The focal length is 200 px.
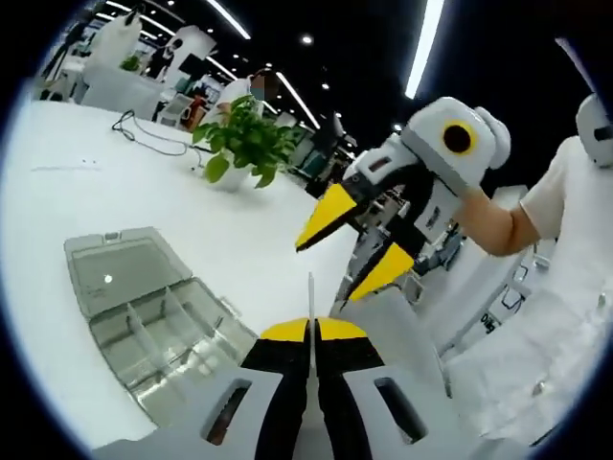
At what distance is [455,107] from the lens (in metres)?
0.095

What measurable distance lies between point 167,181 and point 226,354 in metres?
0.449

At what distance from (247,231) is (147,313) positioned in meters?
0.366

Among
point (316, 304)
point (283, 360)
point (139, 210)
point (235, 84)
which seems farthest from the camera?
point (235, 84)

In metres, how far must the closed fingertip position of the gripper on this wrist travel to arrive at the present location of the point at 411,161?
0.143

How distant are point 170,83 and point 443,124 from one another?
4.106m

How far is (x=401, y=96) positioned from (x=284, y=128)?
3.401m

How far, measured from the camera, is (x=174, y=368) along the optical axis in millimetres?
135

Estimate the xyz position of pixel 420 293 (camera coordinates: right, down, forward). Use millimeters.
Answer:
(1336, 795, 2130)

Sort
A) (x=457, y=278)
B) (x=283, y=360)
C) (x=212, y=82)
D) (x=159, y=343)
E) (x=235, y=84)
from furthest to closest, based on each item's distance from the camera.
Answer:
(x=212, y=82)
(x=457, y=278)
(x=235, y=84)
(x=159, y=343)
(x=283, y=360)

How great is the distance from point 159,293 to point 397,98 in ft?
13.311

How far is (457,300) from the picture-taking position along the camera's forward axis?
160.8 centimetres

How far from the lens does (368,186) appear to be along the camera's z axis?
0.436 ft

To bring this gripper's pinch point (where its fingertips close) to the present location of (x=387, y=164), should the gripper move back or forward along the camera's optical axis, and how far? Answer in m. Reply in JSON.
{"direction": "forward", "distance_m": 0.027}

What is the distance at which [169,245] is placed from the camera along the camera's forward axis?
0.235 meters

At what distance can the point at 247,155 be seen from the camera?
57.2 cm

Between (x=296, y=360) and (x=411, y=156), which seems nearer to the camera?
(x=296, y=360)

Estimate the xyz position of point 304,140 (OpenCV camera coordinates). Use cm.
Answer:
(-17.7, -223.6, 476.3)

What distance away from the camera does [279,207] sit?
0.874 meters

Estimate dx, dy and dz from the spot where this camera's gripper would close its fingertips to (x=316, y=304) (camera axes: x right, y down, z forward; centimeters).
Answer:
(0.8, 10.7, 30.7)

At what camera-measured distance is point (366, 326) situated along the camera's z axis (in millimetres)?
314

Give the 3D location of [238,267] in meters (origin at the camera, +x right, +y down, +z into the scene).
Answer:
(-0.139, 0.074, 0.360)

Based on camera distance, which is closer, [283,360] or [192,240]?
[283,360]

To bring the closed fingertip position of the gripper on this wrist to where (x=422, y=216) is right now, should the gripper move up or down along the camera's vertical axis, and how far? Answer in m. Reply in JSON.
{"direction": "up", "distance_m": 0.068}

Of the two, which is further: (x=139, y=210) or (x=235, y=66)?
(x=235, y=66)

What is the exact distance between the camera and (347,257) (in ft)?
2.904

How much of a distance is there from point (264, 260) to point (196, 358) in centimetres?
29.3
